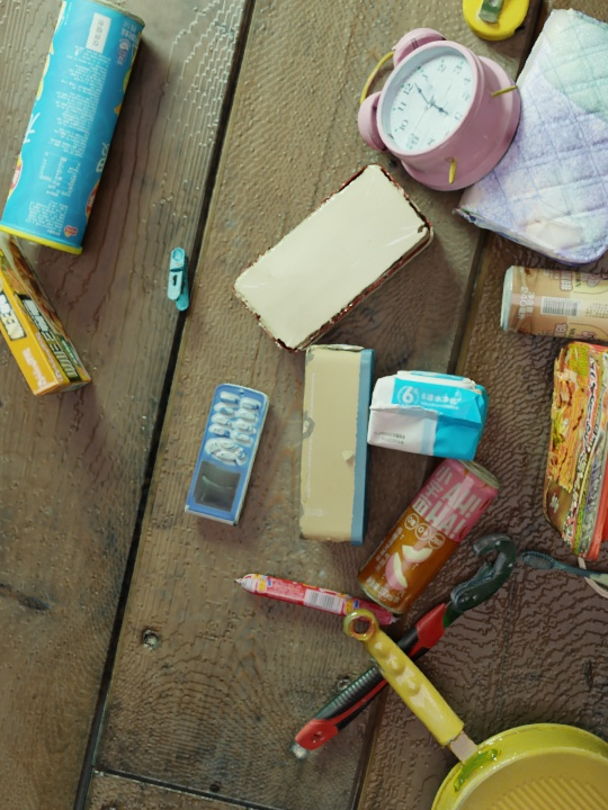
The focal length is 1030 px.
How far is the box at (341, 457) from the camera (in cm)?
89.7
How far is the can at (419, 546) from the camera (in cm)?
91.4
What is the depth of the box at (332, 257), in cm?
89.1
